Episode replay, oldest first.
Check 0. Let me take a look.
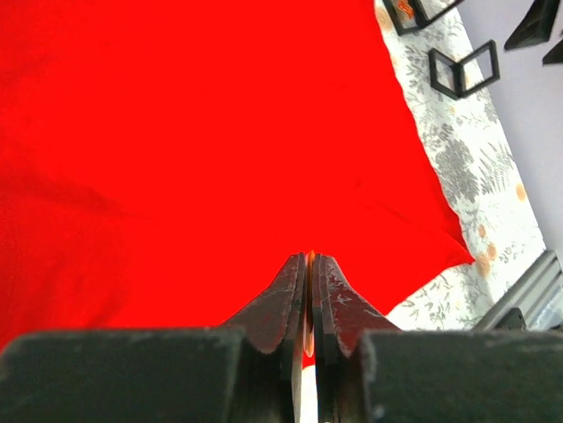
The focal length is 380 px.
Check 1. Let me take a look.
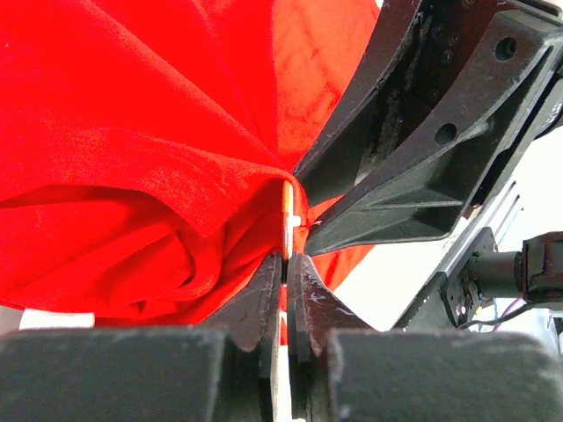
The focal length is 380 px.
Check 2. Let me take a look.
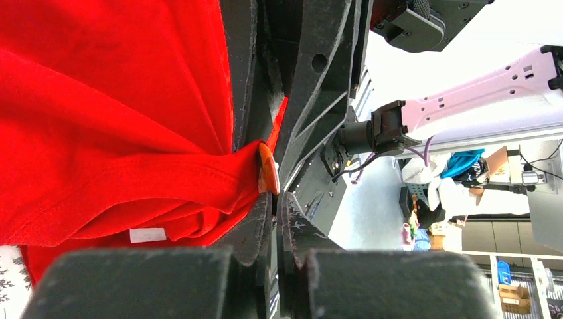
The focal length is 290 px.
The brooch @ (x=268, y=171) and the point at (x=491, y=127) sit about 29.7 in from each other.
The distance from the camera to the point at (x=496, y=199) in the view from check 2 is 39.7 in.
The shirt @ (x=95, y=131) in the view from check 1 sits 6.6 in from the camera.
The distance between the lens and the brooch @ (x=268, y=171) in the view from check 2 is 5.7 in.
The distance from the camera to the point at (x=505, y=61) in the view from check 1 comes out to 4.9 in.
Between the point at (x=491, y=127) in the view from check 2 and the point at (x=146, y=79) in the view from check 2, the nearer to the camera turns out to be the point at (x=146, y=79) in the view from check 2.
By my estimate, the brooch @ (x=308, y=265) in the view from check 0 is 5.0 in from the camera.
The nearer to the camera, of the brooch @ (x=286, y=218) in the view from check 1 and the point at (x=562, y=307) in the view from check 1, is the brooch @ (x=286, y=218) in the view from check 1.
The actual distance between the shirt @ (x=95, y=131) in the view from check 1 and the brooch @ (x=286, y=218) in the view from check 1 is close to 3.8 in.
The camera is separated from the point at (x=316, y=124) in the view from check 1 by 13.8 in.
